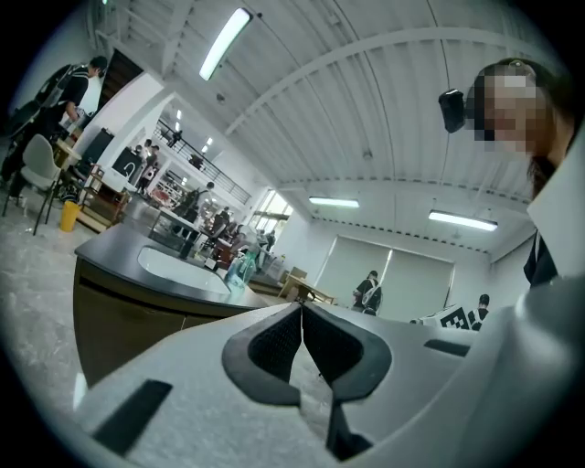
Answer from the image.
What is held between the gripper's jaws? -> Nothing
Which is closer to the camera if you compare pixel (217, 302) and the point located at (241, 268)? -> Pixel (217, 302)
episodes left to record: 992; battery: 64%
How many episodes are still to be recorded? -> 992 episodes
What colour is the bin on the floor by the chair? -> Yellow
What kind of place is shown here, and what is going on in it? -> It is a large indoor workspace with a high, pale ribbed ceiling, seen through a fisheye lens. Several people are standing around the room among tables and equipment. A counter with a sink stands near the camera, and one person is close by on the right.
